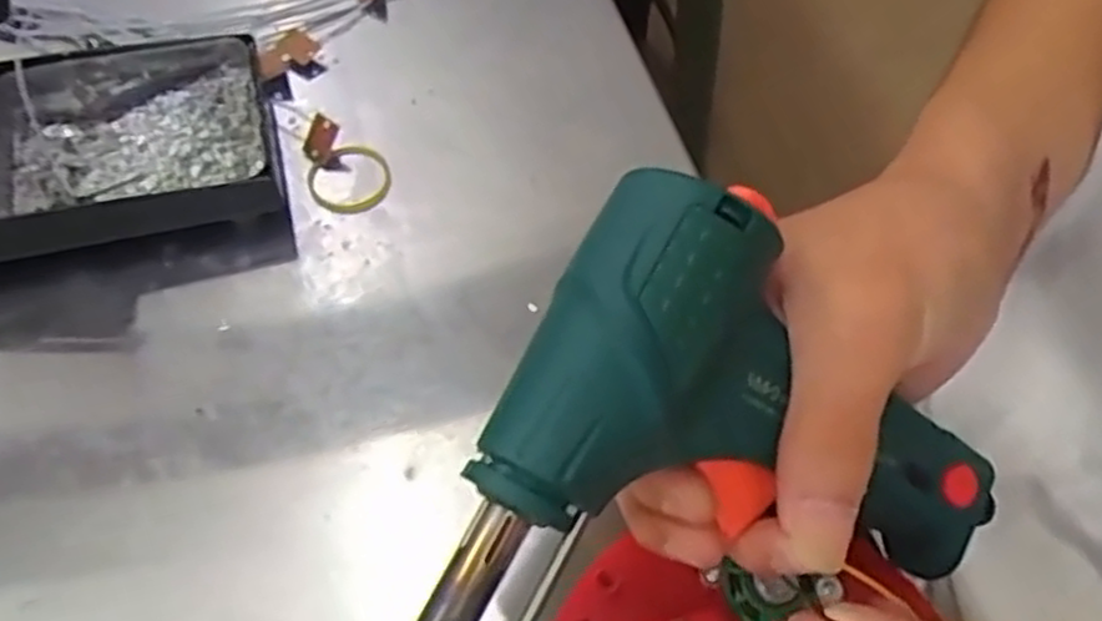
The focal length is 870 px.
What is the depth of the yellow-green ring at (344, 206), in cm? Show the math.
Opposite edges: (307, 179), (391, 179)
True span ≈ 3.3 cm
Apparent span = 391 - 307 = 84 px
Depth = focal length × true span / apparent span = 870 × 3.3 / 84 = 34.2 cm
